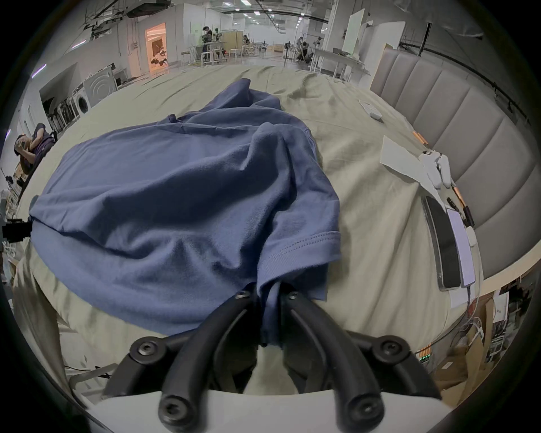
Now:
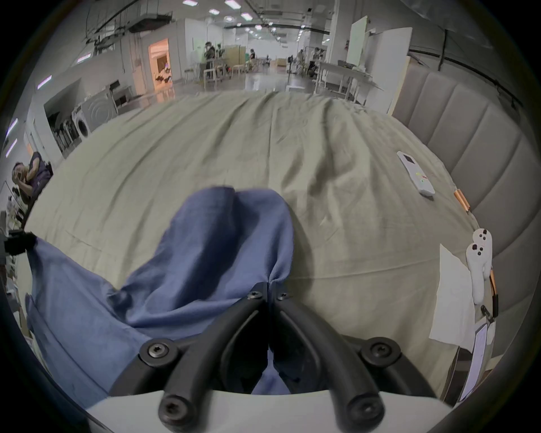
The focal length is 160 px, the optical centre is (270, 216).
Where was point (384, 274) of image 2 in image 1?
[333, 125]
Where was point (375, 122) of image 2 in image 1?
[348, 88]
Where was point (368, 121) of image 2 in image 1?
[342, 86]
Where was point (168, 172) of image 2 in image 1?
[204, 92]
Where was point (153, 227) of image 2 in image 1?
[199, 105]
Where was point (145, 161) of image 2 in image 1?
[183, 91]
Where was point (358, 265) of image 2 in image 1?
[316, 119]
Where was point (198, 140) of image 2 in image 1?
[221, 82]
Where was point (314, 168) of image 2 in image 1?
[293, 93]
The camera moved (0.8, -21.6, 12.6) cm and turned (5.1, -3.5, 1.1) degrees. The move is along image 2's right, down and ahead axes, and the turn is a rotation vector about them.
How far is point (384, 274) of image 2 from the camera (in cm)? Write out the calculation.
In image 1: (333, 125)
Lens distortion: too large to triangulate
Depth by eye ≈ 14.0 cm
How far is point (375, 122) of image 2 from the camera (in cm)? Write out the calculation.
In image 1: (348, 88)
Lens distortion: too large to triangulate
Depth by eye ≈ 43.0 cm
